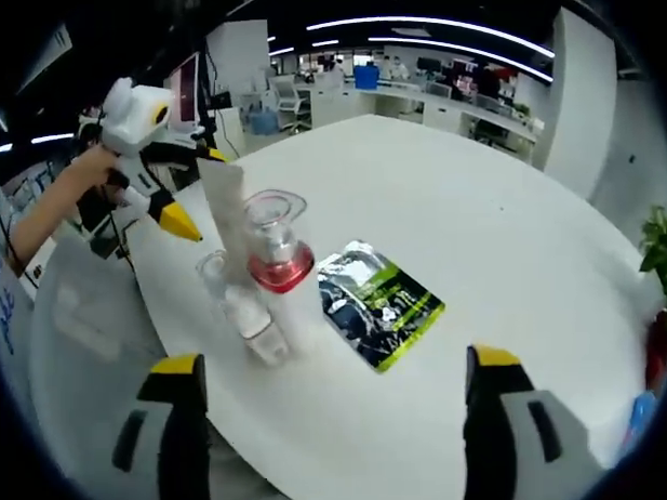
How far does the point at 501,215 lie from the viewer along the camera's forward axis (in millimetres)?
378

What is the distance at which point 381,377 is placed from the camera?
197mm

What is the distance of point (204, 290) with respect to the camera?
281 millimetres

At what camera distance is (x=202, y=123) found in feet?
1.728

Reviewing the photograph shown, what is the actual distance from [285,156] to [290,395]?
592 millimetres

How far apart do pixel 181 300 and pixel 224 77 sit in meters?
4.509

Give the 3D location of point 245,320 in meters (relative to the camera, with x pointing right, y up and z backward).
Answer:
(-0.060, -0.048, -0.142)

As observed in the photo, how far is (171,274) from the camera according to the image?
30.3 cm

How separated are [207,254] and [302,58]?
5.397 metres

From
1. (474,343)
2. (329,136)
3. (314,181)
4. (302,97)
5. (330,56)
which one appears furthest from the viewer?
(330,56)

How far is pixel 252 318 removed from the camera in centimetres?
14.5

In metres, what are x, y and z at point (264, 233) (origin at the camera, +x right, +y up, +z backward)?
(-0.037, 0.009, -0.117)

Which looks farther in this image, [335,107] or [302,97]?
[302,97]

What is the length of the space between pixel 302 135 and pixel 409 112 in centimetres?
408.6

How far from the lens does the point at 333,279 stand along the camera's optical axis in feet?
0.941

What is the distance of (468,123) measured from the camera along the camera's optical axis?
1933 millimetres

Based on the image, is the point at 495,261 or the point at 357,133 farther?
the point at 357,133

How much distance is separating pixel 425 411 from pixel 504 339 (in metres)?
0.136

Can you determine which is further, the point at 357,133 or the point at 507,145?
the point at 507,145

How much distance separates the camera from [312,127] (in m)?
2.797

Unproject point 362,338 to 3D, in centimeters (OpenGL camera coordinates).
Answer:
(3.1, -9.4, -22.8)

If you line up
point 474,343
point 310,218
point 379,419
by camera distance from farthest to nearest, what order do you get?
point 310,218
point 474,343
point 379,419
